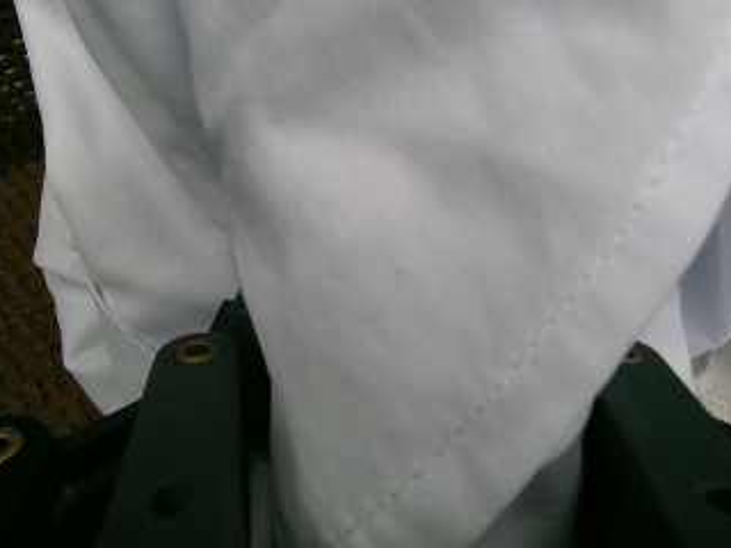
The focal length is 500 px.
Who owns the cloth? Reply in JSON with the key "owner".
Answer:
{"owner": "can't tell from the photo"}
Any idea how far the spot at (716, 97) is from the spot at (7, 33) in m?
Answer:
0.389
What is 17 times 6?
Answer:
It's 102
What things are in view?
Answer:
White cloth, black gripper fingers, brown woven surface
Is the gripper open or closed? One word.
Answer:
Open
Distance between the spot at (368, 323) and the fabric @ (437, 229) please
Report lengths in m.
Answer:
0.014
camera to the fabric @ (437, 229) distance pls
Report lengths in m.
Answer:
0.061
